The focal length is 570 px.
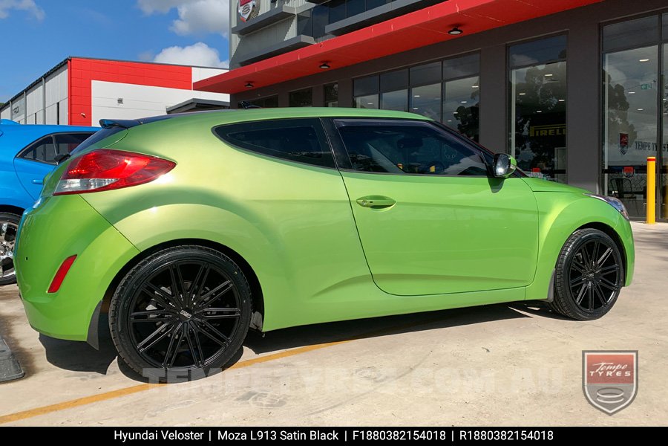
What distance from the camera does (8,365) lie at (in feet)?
10.8

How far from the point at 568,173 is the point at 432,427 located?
12.2 metres

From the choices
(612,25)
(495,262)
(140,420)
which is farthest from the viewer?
(612,25)

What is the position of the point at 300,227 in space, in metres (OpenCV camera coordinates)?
(-0.19, 0.02, 3.22)

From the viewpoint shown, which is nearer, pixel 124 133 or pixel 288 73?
pixel 124 133

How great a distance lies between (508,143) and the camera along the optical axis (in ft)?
48.2

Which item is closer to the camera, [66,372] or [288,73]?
[66,372]

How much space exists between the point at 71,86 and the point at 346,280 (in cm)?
4145

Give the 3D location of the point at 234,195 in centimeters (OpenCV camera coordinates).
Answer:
(-54, -15, 309)

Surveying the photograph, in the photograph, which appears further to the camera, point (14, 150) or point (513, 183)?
point (14, 150)

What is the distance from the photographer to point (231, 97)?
26156 millimetres

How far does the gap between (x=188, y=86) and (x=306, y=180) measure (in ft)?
142

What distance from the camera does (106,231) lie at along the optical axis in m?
2.84

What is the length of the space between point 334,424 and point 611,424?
1202 mm

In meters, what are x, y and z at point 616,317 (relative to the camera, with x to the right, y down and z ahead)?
(2.15, 0.71, 4.35)

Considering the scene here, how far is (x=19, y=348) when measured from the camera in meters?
3.69

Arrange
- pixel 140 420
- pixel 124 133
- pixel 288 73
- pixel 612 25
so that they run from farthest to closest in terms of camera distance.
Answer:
1. pixel 288 73
2. pixel 612 25
3. pixel 124 133
4. pixel 140 420

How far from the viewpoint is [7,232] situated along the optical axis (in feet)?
19.1

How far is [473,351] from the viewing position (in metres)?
3.53

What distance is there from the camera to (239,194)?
10.2 ft

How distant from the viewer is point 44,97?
155ft

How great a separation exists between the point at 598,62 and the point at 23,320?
12.3 m

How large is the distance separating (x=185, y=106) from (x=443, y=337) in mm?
27439
